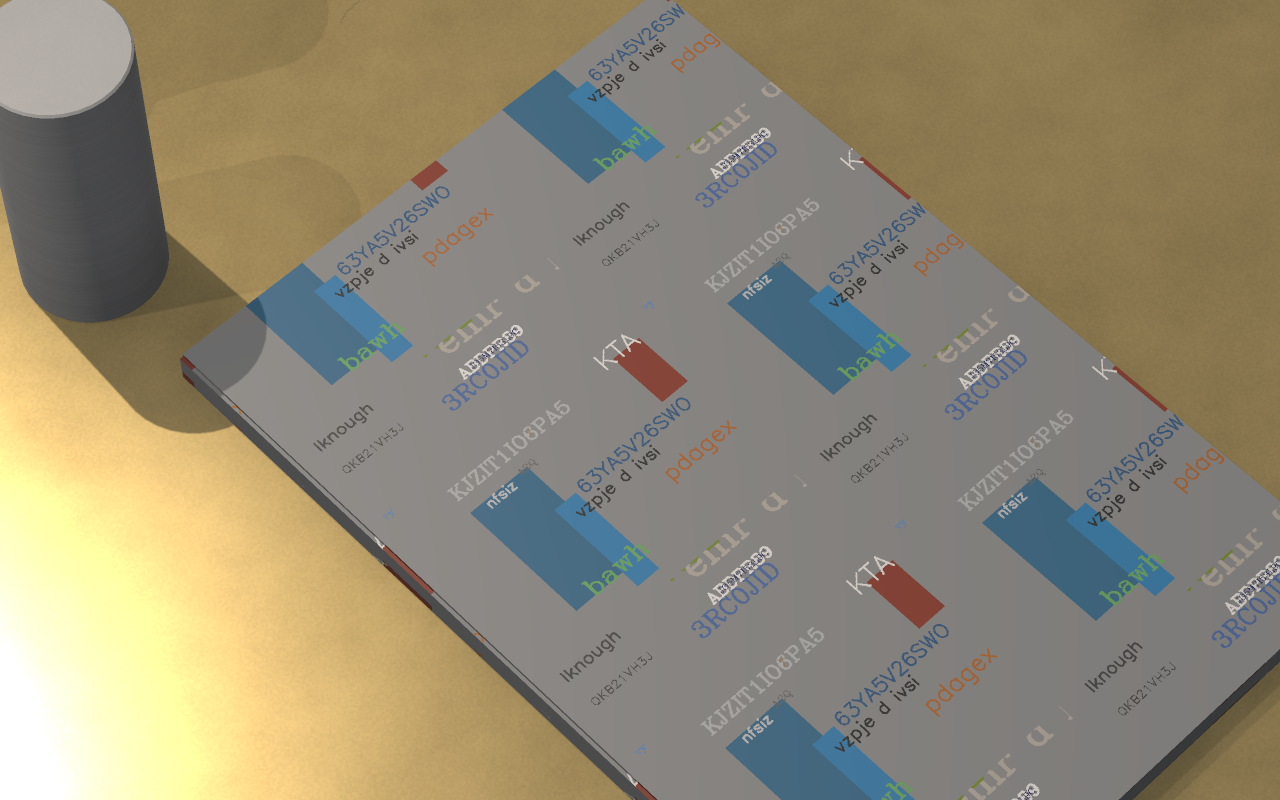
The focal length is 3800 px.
Prompt: Can you tell how far point column 1173, row 433 is from the camera? Tell me briefly.
Response: Along the camera's viewing axis, point column 1173, row 433 is 929 millimetres out.

Prompt: What's the camera depth reading for the cylinder at column 78, row 160? Tell me briefly.
Response: Measured from the camera, the cylinder at column 78, row 160 is 894 millimetres away.

Prompt: Report the depth value at point column 799, row 716. Tell me briefly.
Response: The z-distance from the camera to point column 799, row 716 is 887 millimetres.

